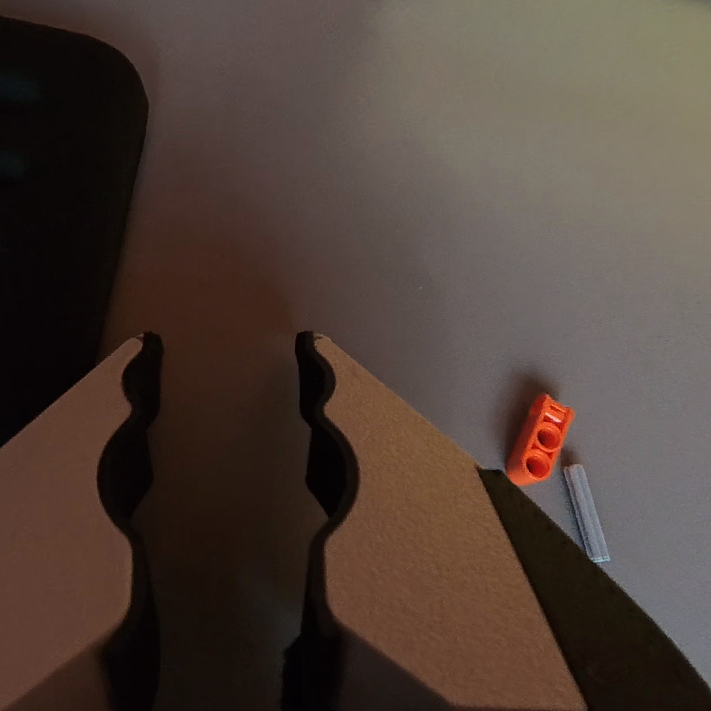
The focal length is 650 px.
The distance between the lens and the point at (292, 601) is 0.140 m.
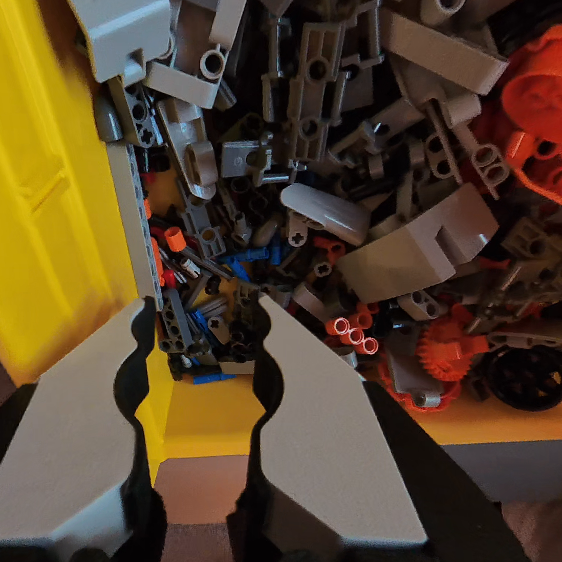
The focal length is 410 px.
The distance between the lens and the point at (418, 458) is 0.078 m.
